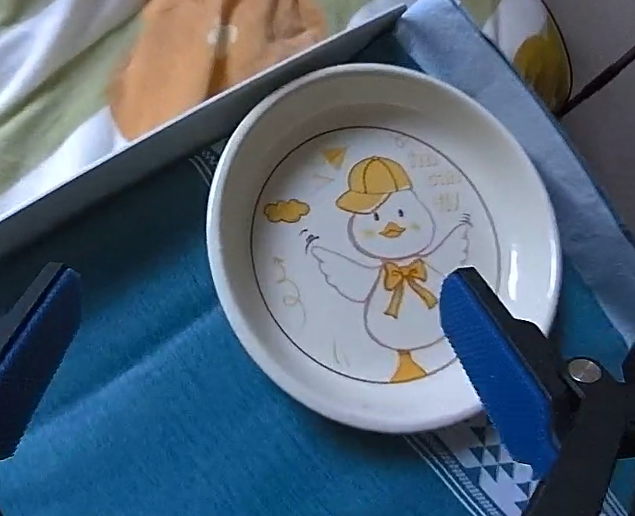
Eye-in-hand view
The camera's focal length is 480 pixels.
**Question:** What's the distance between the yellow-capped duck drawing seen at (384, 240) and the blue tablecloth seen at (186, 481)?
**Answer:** 139 mm.

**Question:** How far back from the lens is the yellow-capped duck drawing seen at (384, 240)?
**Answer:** 225 mm.

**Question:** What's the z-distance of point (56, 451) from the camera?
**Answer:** 165 mm.

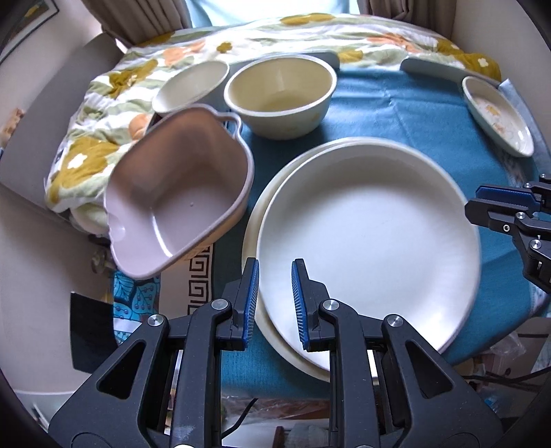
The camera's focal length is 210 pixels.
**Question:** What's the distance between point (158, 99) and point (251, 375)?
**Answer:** 332 mm.

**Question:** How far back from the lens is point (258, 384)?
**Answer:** 131 mm.

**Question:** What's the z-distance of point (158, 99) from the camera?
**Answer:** 226 mm.

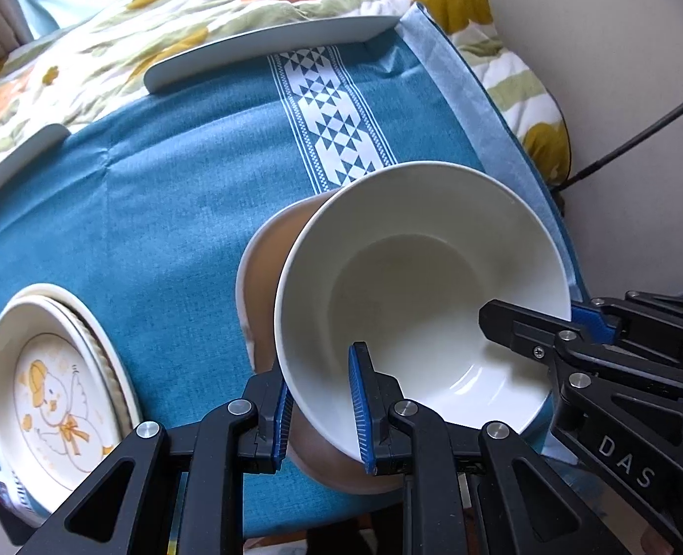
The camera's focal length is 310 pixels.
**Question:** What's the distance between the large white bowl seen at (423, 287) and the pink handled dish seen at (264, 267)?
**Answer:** 73 mm.

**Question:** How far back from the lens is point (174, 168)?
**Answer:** 199 mm.

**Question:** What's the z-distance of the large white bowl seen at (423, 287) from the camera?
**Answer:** 139 mm.

